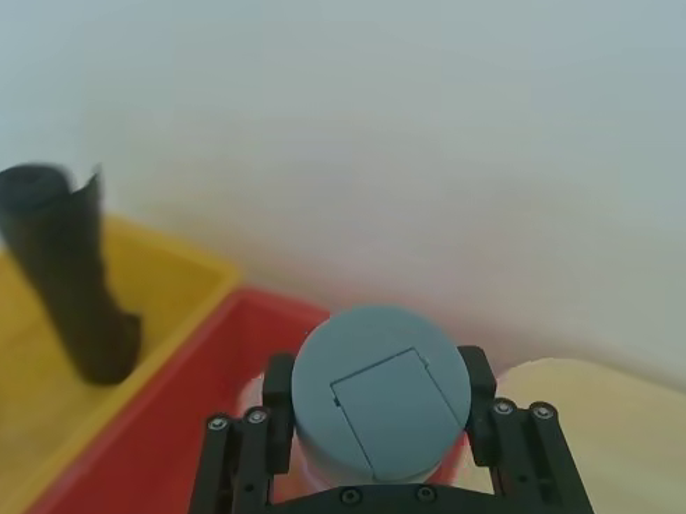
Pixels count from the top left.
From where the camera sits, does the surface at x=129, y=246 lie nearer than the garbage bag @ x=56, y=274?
no
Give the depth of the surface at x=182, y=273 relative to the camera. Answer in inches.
~15.7 inches
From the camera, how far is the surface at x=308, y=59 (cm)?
~29.4 centimeters
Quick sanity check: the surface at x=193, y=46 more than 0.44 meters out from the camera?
no
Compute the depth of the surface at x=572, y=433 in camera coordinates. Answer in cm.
~33.7 centimeters
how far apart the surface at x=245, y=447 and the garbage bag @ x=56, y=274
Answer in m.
~0.236 meters
